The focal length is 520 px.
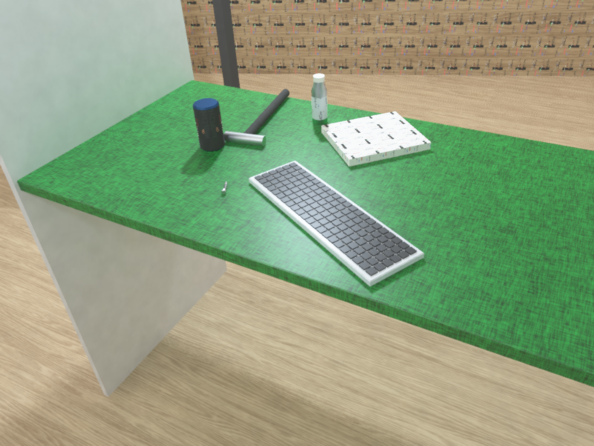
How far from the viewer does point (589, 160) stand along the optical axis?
3.978 ft

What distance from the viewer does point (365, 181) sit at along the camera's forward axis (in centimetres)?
119.0

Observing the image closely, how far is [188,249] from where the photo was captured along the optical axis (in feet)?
6.50

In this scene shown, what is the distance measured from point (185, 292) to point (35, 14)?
113.8 centimetres

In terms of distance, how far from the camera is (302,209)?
1088mm

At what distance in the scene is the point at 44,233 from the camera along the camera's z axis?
1.38 meters

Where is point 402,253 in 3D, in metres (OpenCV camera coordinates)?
(0.196, 0.056, 0.955)

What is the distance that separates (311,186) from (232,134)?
319mm

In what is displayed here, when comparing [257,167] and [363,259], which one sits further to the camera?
[257,167]

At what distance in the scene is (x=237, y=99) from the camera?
1.60 m

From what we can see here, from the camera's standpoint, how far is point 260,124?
1411 mm

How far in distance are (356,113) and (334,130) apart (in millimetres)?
159

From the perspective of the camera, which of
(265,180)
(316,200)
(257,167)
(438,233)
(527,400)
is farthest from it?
(527,400)

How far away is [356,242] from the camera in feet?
3.24

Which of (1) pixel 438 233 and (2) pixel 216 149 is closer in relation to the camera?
(1) pixel 438 233

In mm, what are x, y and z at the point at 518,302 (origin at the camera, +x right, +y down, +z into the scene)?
(371, 134, 865)

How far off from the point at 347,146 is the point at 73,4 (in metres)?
0.76
